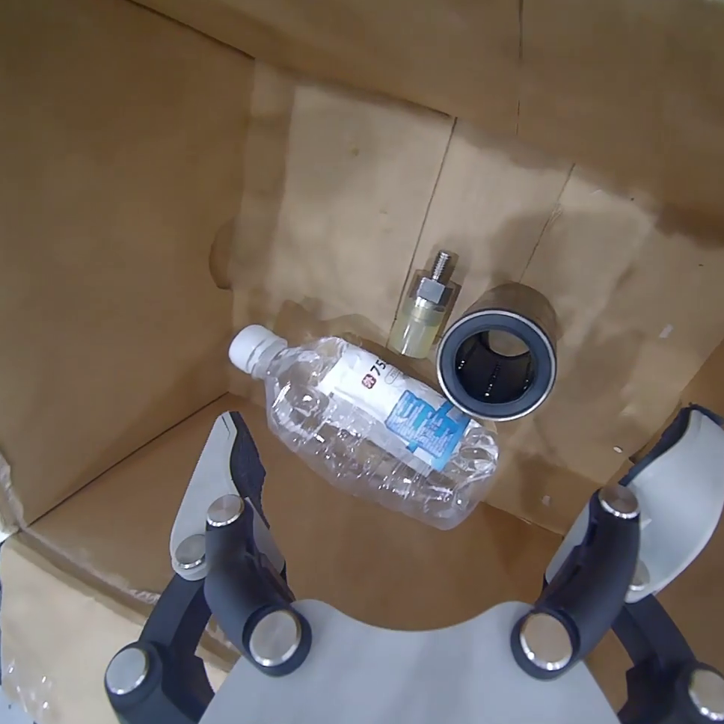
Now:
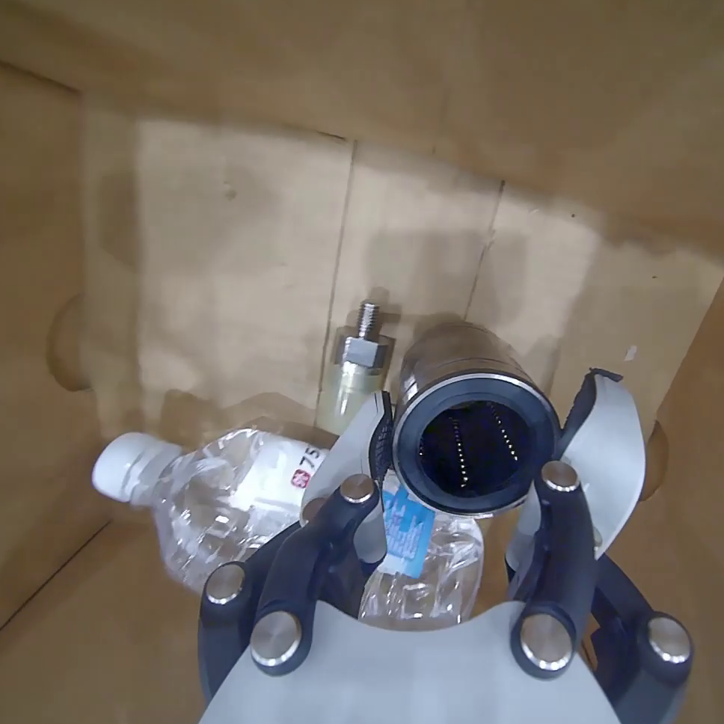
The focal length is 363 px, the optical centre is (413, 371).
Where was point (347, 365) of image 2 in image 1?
[419, 299]
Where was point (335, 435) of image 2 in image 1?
[399, 357]
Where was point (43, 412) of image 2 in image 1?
[201, 297]
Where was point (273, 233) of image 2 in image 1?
[380, 187]
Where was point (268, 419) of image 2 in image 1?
[352, 334]
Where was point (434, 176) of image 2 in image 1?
[516, 154]
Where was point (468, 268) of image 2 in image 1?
[532, 234]
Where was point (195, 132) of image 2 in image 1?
[335, 99]
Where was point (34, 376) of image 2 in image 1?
[199, 269]
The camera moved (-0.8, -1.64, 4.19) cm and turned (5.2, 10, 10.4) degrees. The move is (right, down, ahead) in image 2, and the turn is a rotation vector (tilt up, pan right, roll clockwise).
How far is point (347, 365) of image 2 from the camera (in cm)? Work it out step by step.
In image 1: (419, 299)
Lens distortion: small
Without the rotation = (419, 299) rotated by (-5.2, -10, -10.4) degrees = (346, 338)
Parallax in y = 338 − 365 = -27 px
Pixels from centre = 338 − 371 = -33 px
Depth = (focal length × move down − pixels from centre × move ahead) / parallax = (363 × (-1.64) − (-33) × 4.19) / (-27) = (-595.32 − (-138.27)) / (-27) = -457.05 / (-27) = 16.9 cm
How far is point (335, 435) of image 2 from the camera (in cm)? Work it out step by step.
In image 1: (399, 357)
Lens distortion: small
Without the rotation = (399, 357) rotated by (-5.2, -10, -10.4) degrees = (335, 399)
Parallax in y = 399 − 435 = -36 px
Pixels from centre = 399 − 371 = 28 px
Depth = (focal length × move down − pixels from centre × move ahead) / parallax = (363 × (-1.64) − 28 × 4.19) / (-36) = (-595.32 − 117.32) / (-36) = -712.64 / (-36) = 19.8 cm
